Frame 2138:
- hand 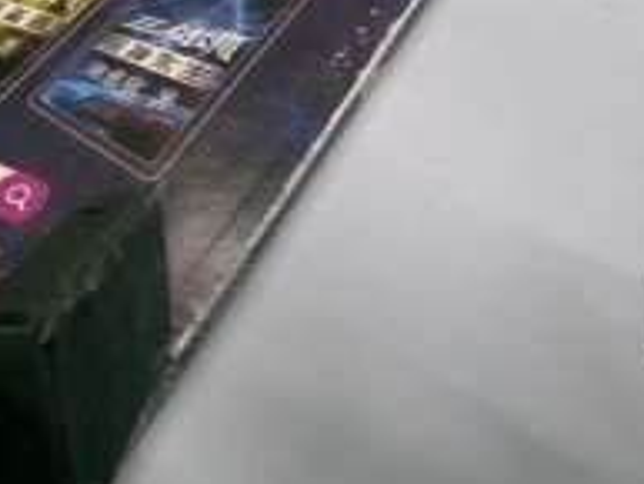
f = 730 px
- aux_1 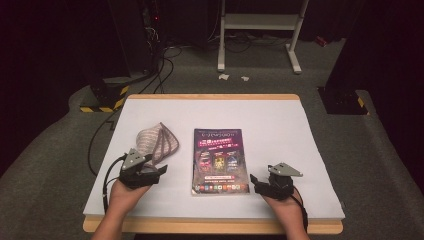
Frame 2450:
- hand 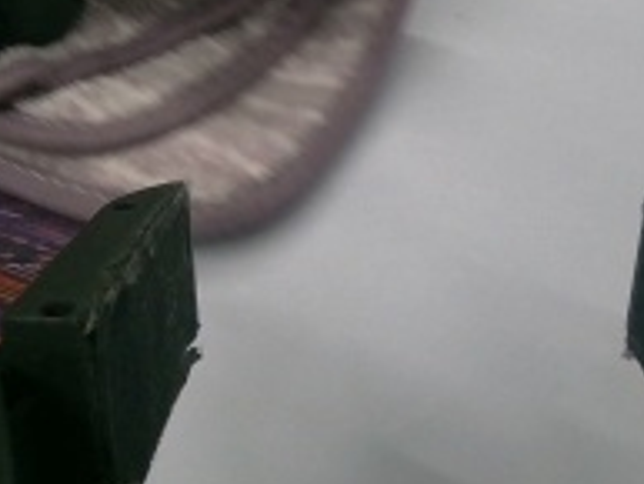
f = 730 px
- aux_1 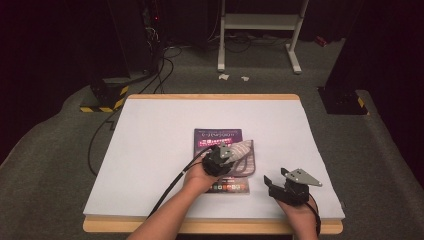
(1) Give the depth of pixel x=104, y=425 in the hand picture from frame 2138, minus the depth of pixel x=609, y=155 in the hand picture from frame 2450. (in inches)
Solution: -3.8 in
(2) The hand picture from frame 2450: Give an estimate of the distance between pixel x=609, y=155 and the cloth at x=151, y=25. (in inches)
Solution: Approx. 4.7 in
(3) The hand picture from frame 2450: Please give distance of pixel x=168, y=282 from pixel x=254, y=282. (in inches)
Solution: Approx. 2.6 in
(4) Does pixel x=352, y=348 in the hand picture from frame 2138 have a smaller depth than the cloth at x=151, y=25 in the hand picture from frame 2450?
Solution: Yep
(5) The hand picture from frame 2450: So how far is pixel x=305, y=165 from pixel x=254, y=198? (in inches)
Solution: Approx. 0.6 in
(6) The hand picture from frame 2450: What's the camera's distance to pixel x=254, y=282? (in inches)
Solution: Approx. 6.3 in
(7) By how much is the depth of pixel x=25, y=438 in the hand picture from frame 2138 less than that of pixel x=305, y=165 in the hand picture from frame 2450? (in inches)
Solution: 3.9 in
